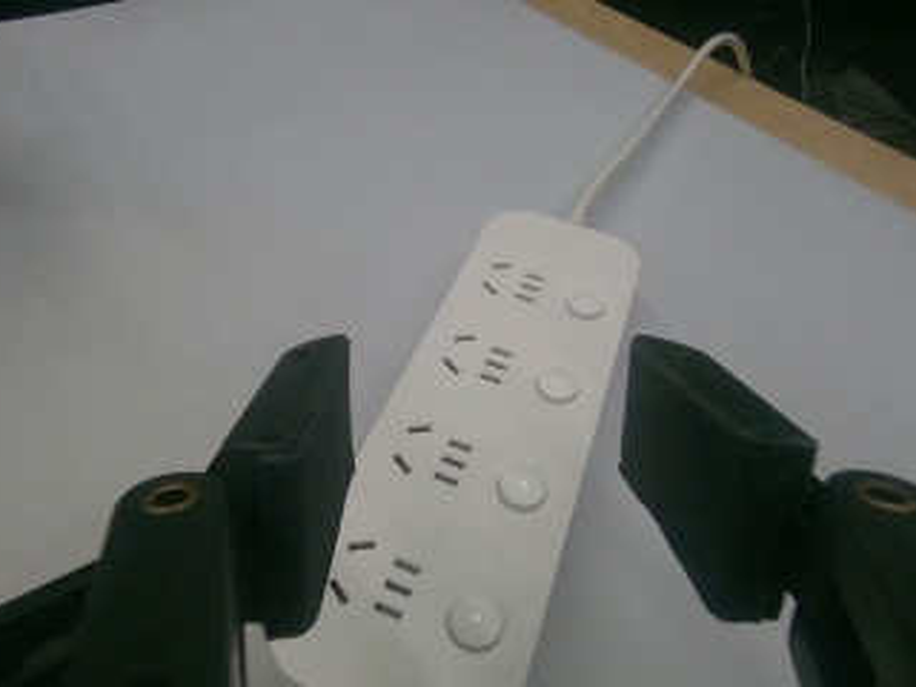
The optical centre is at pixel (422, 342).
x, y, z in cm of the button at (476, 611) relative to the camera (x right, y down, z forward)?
1.4, 7.1, 16.4
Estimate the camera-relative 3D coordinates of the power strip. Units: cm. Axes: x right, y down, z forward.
1.5, 3.6, 19.5
